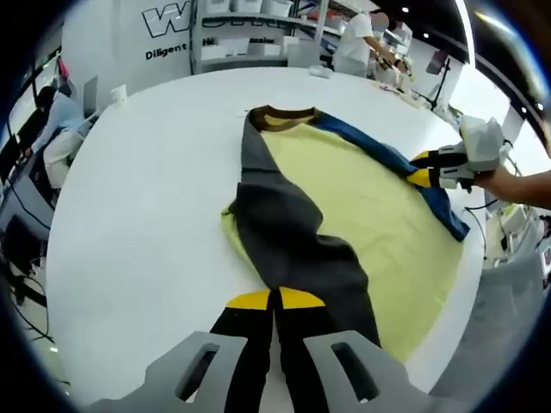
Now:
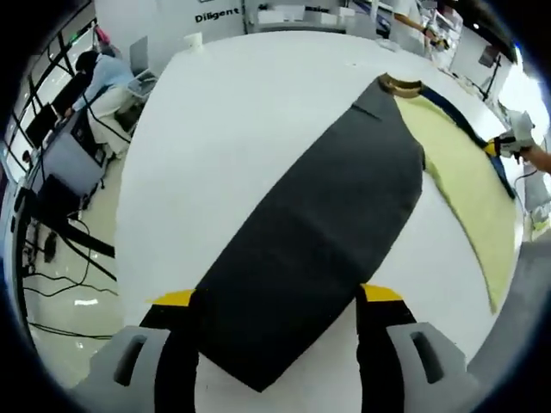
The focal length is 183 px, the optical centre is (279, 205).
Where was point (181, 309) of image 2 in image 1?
on the gripper
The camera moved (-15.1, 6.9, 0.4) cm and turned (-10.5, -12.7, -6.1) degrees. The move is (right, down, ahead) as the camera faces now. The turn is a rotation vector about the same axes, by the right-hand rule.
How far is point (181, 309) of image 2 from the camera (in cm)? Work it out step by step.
Match in image 1: it moves with the camera, so can't triangulate
Depth by eye ≈ 7.5 cm
